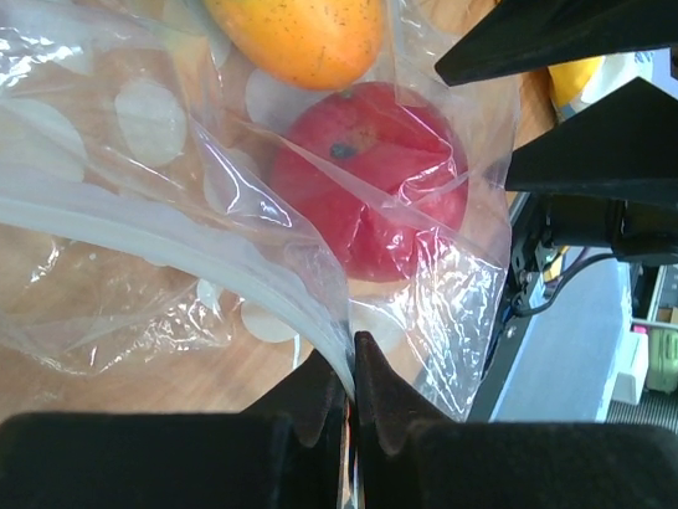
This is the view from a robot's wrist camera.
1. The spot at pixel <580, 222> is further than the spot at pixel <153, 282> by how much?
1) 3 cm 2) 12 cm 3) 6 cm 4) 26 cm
4
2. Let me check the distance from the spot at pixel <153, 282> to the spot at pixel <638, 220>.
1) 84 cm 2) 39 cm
2
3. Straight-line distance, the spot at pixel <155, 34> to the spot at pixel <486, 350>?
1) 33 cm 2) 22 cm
1
